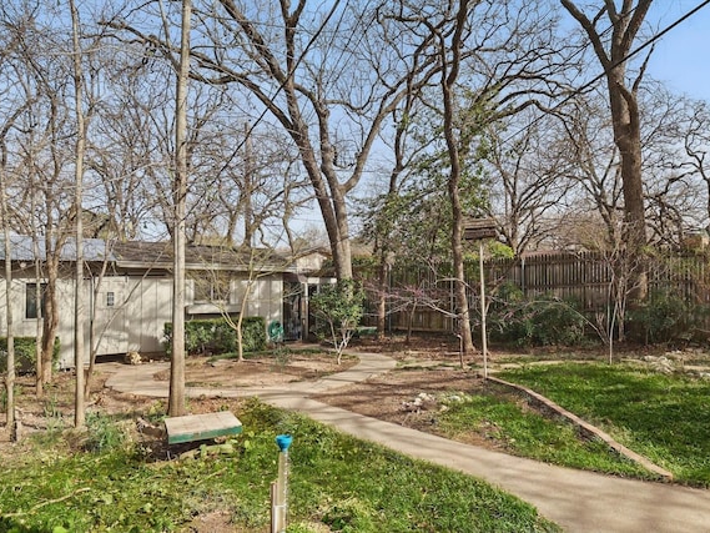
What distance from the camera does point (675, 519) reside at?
3364mm

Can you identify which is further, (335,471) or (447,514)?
(335,471)

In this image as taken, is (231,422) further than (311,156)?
No

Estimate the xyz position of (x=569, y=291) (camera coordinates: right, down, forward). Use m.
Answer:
(5.22, 0.61, 11.97)

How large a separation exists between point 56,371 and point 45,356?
179 centimetres

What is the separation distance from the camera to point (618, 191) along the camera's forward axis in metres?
19.0

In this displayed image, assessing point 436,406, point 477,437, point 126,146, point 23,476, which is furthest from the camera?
point 126,146

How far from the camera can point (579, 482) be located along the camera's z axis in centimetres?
396

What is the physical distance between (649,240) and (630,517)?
14.7 m

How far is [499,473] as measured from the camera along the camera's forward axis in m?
4.13

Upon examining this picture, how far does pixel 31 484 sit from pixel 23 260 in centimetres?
715

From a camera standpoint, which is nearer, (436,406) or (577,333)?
(436,406)

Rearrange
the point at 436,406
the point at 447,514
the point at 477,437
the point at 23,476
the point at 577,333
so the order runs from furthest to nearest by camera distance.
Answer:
1. the point at 577,333
2. the point at 436,406
3. the point at 477,437
4. the point at 23,476
5. the point at 447,514

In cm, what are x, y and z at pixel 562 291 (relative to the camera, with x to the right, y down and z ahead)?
(508, 61, 1206)

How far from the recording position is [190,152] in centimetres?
588

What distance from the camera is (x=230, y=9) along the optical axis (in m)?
10.7

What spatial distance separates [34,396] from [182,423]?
15.4ft

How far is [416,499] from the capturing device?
3.57 metres

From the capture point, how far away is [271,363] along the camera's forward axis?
10.5 m

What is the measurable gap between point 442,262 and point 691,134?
12344 mm

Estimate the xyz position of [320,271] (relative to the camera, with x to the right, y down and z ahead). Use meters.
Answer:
(-1.24, 0.18, 17.11)

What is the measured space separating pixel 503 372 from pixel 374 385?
81.5 inches

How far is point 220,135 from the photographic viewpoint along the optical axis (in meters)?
5.78
